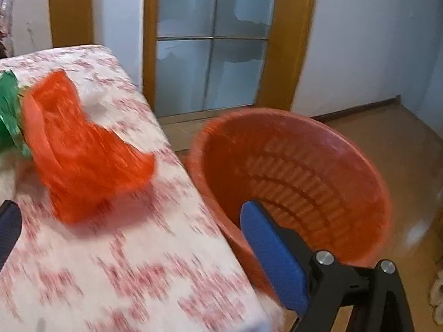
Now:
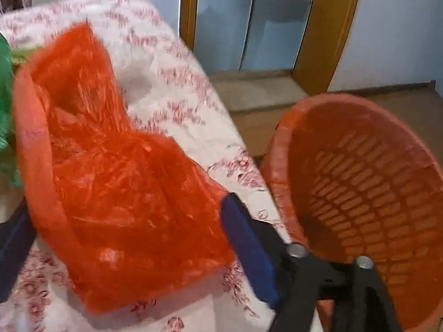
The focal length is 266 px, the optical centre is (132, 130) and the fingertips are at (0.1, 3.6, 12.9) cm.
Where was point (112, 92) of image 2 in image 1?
[78, 110]
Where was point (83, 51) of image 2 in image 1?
[60, 86]
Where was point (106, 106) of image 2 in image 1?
[74, 116]
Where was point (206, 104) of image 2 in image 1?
[144, 120]
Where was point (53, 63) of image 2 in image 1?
[44, 92]
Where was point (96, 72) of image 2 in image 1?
[69, 99]
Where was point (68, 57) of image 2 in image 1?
[52, 89]
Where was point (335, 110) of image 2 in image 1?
[256, 120]
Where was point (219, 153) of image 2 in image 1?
[149, 147]
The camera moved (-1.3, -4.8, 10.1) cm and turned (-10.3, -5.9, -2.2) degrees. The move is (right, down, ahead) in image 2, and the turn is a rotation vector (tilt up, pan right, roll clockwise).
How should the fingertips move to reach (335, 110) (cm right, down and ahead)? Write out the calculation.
Match in image 1: (256, 120)
Lens distortion: too large to triangulate
Estimated depth ~ 24.0 cm
Right of the camera ~ 23.6 cm
Down from the camera ~ -2.2 cm
Offset = (right, down, depth) - fingertips = (23.6, -2.2, 24.0) - (0.1, 3.6, 12.9) = (23.5, -5.8, 11.1) cm
Would closing now pinch that exact spot? no
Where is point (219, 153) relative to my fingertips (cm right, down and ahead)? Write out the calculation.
Match in image 1: (149, 147)
Lens distortion: small
With the camera's turn undone = (149, 147) rotated by (10.3, 5.9, 2.2) degrees = (177, 100)
Disparity in y = 100 - 153 = -53 px
Pixels from centre = 100 - 130 = -30 px
Depth = (focal length * move down - pixels from centre * move ahead) / disparity = (266 * (-4.8) - (-30) * 10.1) / (-53) = (-1276.8 - (-303)) / (-53) = -973.8 / (-53) = 18.4 cm
Right of the camera ~ 6.3 cm
Down from the camera ~ 1.7 cm
Offset = (right, down, depth) - fingertips = (6.3, 1.7, 18.4) - (0.1, 3.6, 12.9) = (6.2, -1.9, 5.5) cm
Would closing now pinch that exact spot? no
